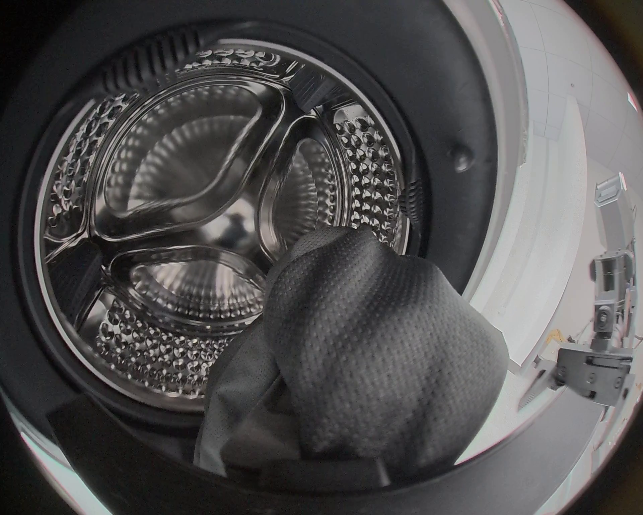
Question: Estimate the camera's range to the point at (x=291, y=211).
(a) 24.6 inches
(b) 6.9 inches
(c) 3.7 inches
(d) 13.1 inches
Answer: d

Question: Is the point at (x=226, y=247) further back in the scene than the point at (x=218, y=144)?
(a) No
(b) Yes
Answer: b

Question: How far off is the point at (x=301, y=129) from whoever took this picture?
(a) 7.7 inches
(b) 22.3 inches
(c) 10.9 inches
(d) 15.6 inches
Answer: c

Question: How far from the camera would you say the point at (x=273, y=201) is?
(a) 20.1 inches
(b) 6.5 inches
(c) 11.4 inches
(d) 3.7 inches
Answer: c

Question: What depth would a depth sensor at the camera report for the point at (x=260, y=186)?
(a) 10.4 inches
(b) 5.5 inches
(c) 19.6 inches
(d) 36.9 inches
Answer: a

Question: How far away does the point at (x=161, y=230) sit from the point where this was shot?
(a) 4.7 inches
(b) 2.7 inches
(c) 8.3 inches
Answer: c

Question: Kindly provide the distance between the point at (x=301, y=129) and the point at (x=218, y=144).
(a) 9.7 inches
(b) 3.6 inches
(c) 5.9 inches
(d) 15.9 inches
Answer: c

